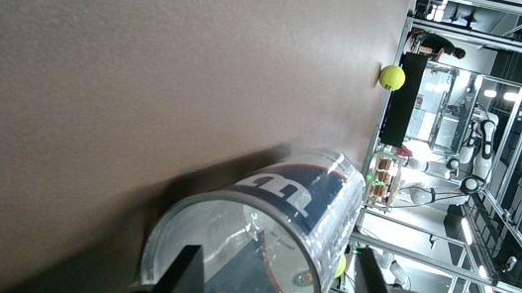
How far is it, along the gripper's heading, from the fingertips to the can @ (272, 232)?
63 mm.
